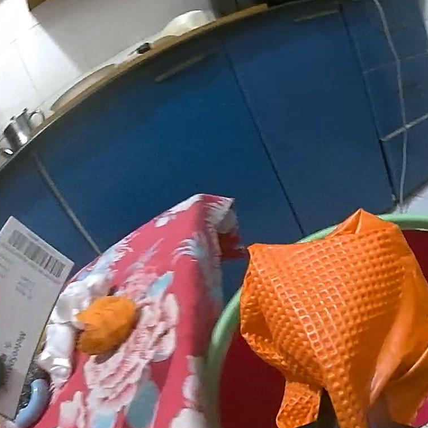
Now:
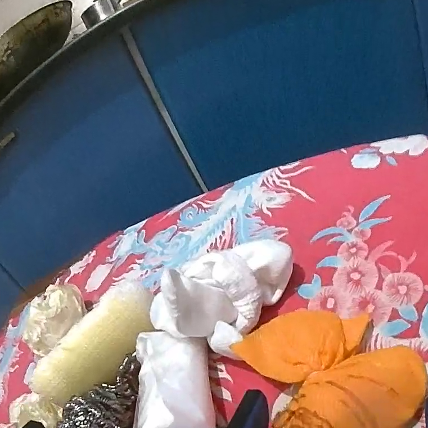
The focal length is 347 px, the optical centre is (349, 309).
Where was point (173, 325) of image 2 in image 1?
[58, 318]
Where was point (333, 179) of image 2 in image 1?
[145, 237]
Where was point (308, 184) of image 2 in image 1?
[134, 243]
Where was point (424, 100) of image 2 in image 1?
[264, 153]
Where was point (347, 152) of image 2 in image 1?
[156, 219]
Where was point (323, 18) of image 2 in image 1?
[167, 113]
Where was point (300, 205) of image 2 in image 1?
[127, 255]
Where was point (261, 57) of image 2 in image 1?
[128, 155]
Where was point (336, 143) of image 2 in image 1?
hidden
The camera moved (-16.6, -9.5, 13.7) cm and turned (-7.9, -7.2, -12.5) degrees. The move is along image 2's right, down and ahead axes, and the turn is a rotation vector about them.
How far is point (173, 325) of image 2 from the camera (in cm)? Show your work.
Same point in image 1: (58, 318)
Lens distortion: too large to triangulate
Estimated depth ~ 14.1 cm
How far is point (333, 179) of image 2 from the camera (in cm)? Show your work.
Same point in image 1: (145, 237)
Lens distortion: too large to triangulate
Estimated depth ~ 24.3 cm
